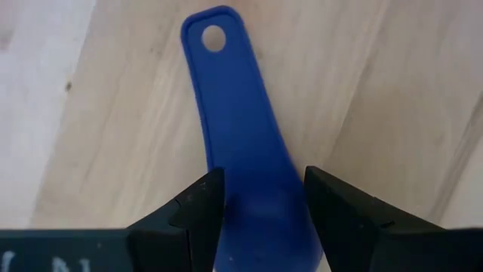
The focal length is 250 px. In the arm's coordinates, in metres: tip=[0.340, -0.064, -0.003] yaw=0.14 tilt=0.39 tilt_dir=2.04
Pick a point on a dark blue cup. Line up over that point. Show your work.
Dark blue cup: at (249, 174)
Going straight down, the gripper lands at: (265, 181)
Gap right in the image ≈ -0.008 m
Gap up in the image ≈ 0.003 m
Image right, in the arm's axes = (cos(yaw), sin(yaw)) = (cos(0.14), sin(0.14)) = (0.990, 0.140)
Image up, in the arm's axes = (-sin(yaw), cos(yaw)) = (-0.140, 0.990)
Move = gap right × image right + gap up × image up = -0.008 × (0.990, 0.140) + 0.003 × (-0.140, 0.990) = (-0.008, 0.002) m
Target = tip + move = (0.340, -0.064) + (-0.008, 0.002) = (0.332, -0.062) m
Distance to move = √((-0.008)² + 0.002²) = 0.008 m
Lined up already (within 0.02 m)? 0.008 < 0.02, so yes
